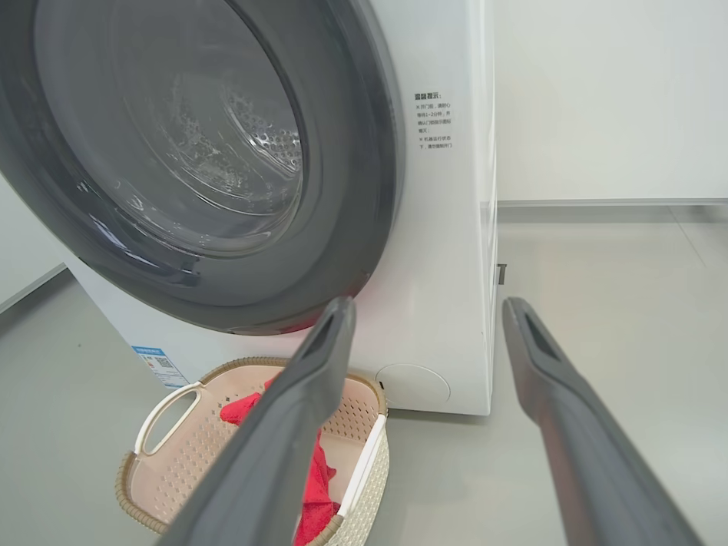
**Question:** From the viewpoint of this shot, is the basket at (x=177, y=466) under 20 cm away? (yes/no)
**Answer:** no

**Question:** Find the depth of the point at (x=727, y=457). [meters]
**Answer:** 0.397 m

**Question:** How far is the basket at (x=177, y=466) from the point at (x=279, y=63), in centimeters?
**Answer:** 47.2 cm

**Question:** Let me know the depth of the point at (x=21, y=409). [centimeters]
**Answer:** 78.8 cm

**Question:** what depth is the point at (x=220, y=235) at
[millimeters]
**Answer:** 476 mm

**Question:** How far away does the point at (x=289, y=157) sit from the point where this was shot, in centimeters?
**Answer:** 41.0 cm

